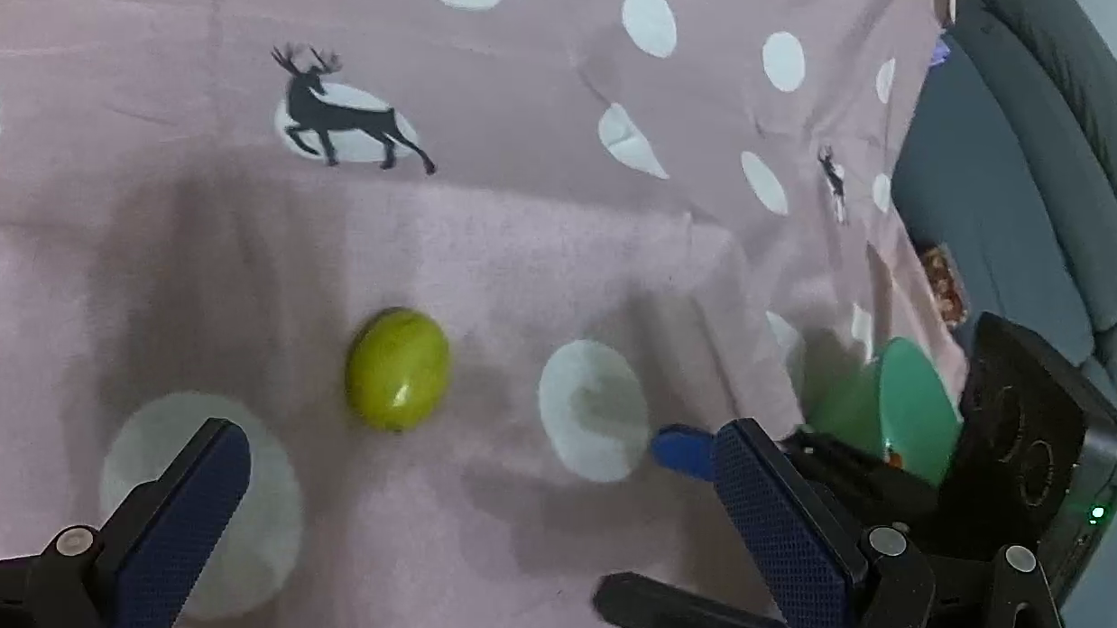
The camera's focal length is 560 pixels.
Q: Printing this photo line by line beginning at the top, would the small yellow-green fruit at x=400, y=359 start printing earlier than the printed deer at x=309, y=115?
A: no
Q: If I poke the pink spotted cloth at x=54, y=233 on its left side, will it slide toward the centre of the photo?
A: yes
